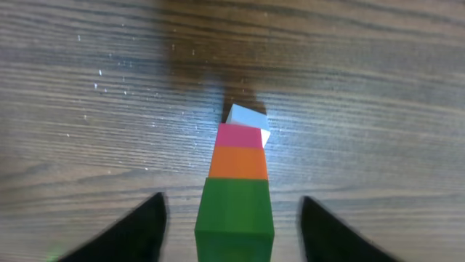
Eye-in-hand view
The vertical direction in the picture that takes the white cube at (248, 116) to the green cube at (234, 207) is down.
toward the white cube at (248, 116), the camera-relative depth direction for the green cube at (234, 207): farther
